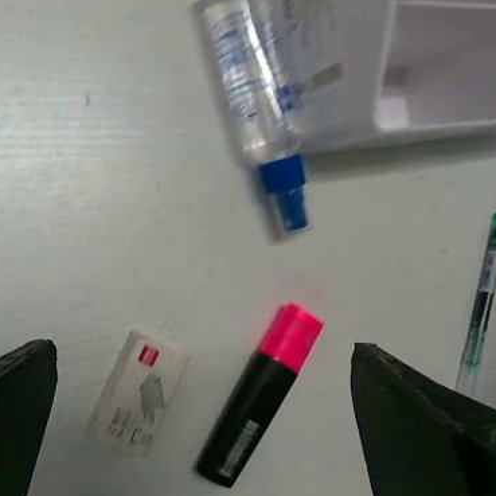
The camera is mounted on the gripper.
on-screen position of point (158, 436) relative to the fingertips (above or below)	below
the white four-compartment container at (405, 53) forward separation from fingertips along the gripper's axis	20.1 cm
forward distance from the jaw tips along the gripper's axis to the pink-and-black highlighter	6.8 cm
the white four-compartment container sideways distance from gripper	10.5 cm right
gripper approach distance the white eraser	5.4 cm
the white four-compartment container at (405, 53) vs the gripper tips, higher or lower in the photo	higher
